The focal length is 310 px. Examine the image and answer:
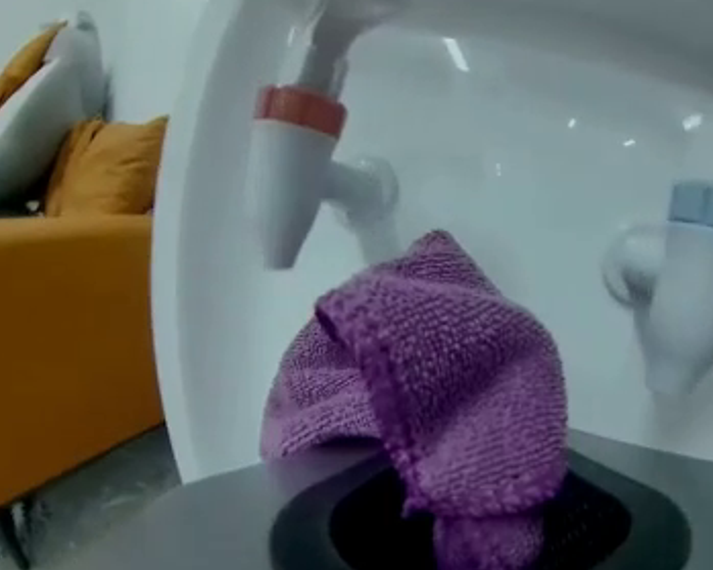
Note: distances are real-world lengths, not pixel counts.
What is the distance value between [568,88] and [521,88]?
0.225 ft

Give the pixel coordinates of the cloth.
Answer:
[442, 374]

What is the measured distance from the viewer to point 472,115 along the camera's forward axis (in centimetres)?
38.5

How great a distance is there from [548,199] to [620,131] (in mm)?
143

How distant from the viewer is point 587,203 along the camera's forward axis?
0.316 metres

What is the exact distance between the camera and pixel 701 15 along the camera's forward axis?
0.539 ft

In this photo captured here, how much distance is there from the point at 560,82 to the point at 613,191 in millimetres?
178

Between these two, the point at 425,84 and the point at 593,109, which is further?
the point at 425,84

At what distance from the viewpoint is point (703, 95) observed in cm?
19.9

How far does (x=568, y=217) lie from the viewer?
33.2cm

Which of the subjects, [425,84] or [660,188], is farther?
[425,84]

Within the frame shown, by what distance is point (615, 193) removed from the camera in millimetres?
292

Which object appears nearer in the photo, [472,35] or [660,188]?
[660,188]

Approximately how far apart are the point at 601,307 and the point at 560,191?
0.172 metres

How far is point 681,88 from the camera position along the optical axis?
219mm

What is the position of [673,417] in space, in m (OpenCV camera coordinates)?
(0.446, 0.218, 0.279)

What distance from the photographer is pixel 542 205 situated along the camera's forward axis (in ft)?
1.147

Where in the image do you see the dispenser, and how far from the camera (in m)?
[573,48], 0.295 m

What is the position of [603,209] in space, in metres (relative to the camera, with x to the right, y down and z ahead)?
(0.313, -0.100, 0.304)
